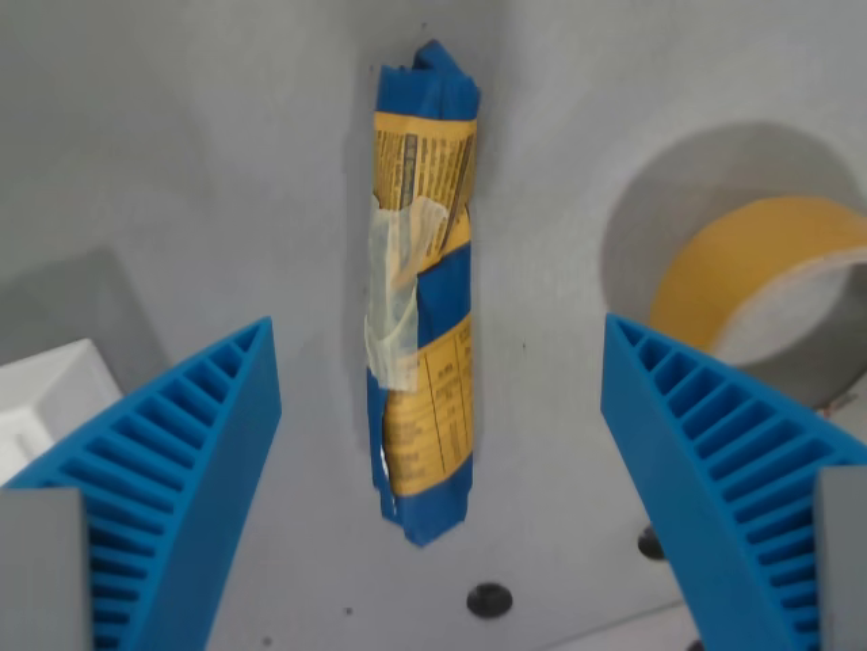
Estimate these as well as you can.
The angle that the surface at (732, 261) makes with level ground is 88°.
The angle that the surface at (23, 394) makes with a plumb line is 1°.
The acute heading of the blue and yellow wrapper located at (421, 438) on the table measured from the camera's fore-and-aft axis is 1°.
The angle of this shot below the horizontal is 67°.
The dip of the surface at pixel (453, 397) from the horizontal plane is 52°.
